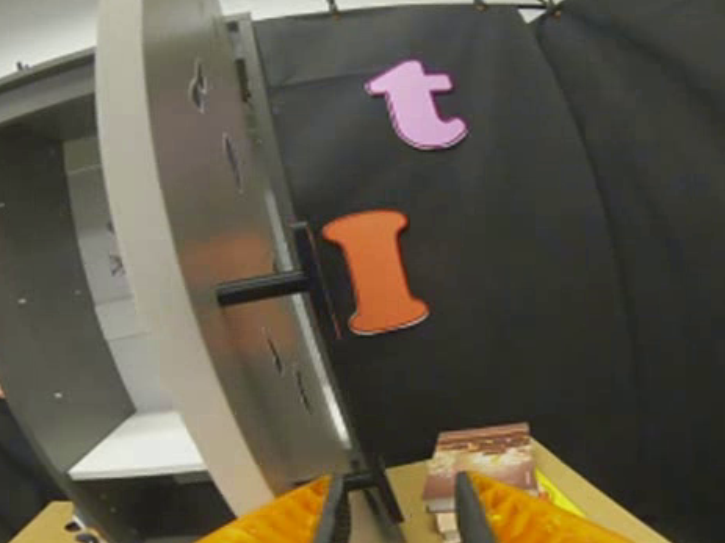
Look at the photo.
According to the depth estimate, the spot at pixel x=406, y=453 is 1.10 metres from the camera.
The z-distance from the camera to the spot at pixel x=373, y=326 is 1.09 metres.
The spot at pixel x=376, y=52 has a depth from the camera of 1.11 metres.
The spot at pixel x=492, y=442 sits 0.89 metres from the camera.
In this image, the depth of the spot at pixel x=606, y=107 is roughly 1.07 metres.
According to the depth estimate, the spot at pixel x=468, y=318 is 1.11 metres from the camera.
